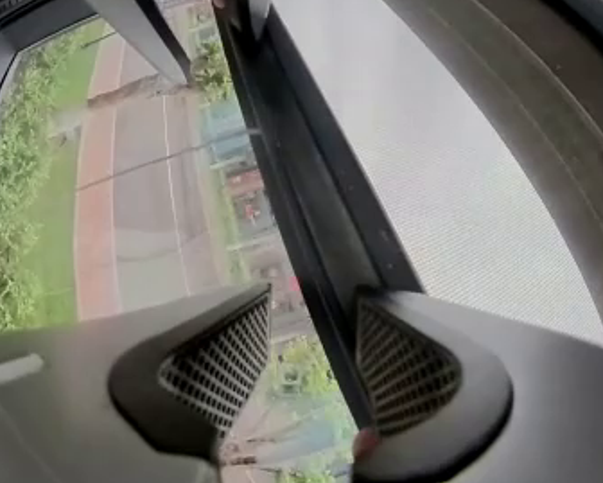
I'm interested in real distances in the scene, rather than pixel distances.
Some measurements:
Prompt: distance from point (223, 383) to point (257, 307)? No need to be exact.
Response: 0.03 m

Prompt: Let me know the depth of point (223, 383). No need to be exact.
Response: 0.09 m

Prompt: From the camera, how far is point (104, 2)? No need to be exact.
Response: 0.08 m

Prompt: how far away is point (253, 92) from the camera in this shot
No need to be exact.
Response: 0.12 m

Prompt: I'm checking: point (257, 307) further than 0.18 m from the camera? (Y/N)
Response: N

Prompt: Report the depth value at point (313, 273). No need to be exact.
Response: 0.11 m

